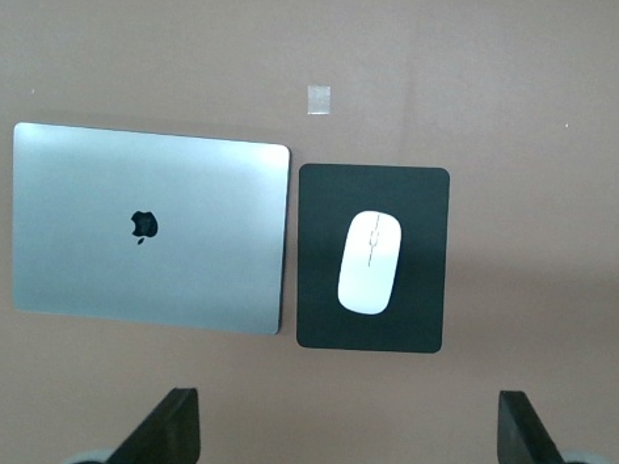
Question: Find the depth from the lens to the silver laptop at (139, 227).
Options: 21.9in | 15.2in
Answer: 21.9in

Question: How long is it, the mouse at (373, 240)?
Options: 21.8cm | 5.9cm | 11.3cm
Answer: 11.3cm

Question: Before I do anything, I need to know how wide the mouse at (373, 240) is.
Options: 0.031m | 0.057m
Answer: 0.057m

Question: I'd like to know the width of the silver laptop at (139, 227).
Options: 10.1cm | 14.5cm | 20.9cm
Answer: 20.9cm

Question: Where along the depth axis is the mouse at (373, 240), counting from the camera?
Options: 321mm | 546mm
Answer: 546mm

